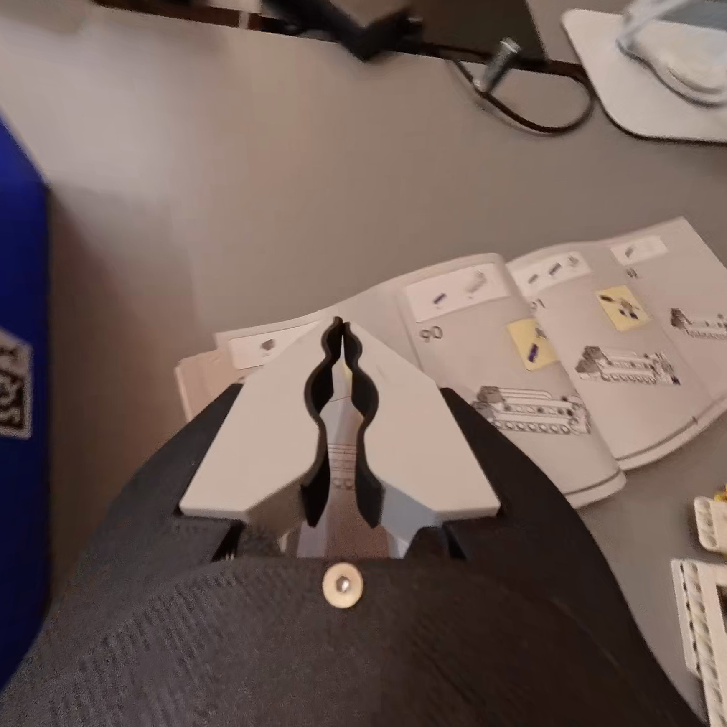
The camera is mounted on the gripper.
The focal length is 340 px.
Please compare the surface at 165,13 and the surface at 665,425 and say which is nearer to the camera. The closer one is the surface at 665,425.
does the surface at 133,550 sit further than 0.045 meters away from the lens yep
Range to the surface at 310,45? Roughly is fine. Around 0.25 meters.
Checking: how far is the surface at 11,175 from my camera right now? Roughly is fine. That's 0.14 meters.
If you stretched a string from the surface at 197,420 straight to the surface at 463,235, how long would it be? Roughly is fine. About 0.20 meters, straight-line.
